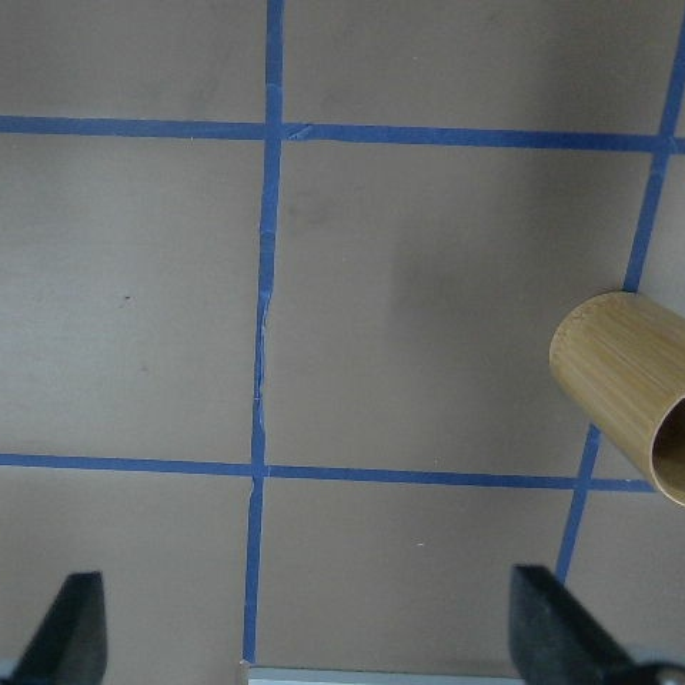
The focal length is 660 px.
Robot self-check: advance 90 millimetres in gripper direction; still short of the cylinder? Reply YES or NO.
YES
Do you need to move left to be aligned with the cylinder? Reply YES or NO.
NO
How far up or down in the gripper frame must the TCP shift to be aligned with the cylinder? I need it in millimetres. Just the number. Use signs: + is up.
+31
